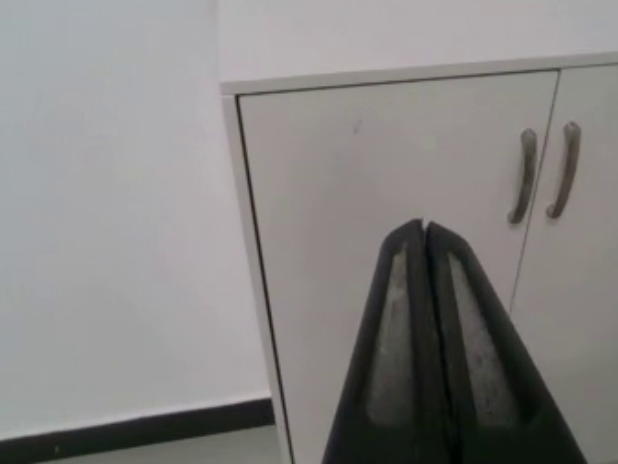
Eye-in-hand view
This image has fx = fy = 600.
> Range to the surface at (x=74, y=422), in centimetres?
99.6 centimetres
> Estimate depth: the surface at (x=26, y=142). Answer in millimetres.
710 millimetres
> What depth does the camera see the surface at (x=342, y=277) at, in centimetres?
51.4 centimetres
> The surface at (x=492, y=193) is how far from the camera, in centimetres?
48.7 centimetres
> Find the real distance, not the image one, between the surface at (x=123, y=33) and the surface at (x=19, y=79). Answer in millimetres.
120 millimetres
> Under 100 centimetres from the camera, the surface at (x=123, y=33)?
yes
